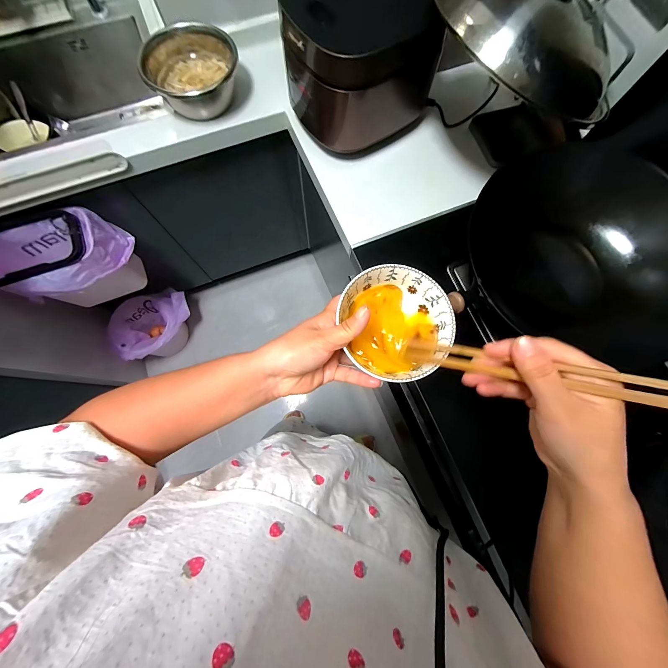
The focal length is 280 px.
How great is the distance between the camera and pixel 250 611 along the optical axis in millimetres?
145

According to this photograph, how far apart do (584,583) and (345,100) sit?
0.749 metres

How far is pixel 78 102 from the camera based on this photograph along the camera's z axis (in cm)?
94.7

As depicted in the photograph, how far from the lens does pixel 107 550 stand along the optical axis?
148mm

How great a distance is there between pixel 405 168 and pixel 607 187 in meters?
0.374

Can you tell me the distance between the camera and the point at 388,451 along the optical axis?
1237mm

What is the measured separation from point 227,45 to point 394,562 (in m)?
0.960

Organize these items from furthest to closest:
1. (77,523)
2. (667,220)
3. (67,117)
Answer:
(67,117) > (667,220) > (77,523)

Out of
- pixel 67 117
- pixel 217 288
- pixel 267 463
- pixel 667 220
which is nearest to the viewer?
pixel 267 463

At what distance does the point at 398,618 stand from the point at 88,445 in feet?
0.839

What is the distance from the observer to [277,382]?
0.247 metres

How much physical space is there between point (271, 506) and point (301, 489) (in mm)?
26

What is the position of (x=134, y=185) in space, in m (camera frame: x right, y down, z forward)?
(-0.581, -0.434, 0.825)

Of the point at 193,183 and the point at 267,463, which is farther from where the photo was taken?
the point at 193,183

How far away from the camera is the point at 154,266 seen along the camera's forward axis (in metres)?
1.123

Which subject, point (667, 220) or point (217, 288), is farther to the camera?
point (217, 288)

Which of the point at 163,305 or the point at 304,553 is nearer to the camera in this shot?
the point at 304,553

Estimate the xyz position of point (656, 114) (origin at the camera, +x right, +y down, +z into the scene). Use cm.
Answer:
(61.7, -42.0, 54.1)

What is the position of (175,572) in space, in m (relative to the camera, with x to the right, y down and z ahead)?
(-0.085, 0.127, 0.151)

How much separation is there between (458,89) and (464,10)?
33.1 centimetres

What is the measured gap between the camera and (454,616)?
18.9 centimetres

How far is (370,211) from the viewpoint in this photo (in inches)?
25.30

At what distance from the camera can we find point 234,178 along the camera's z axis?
3.747 feet
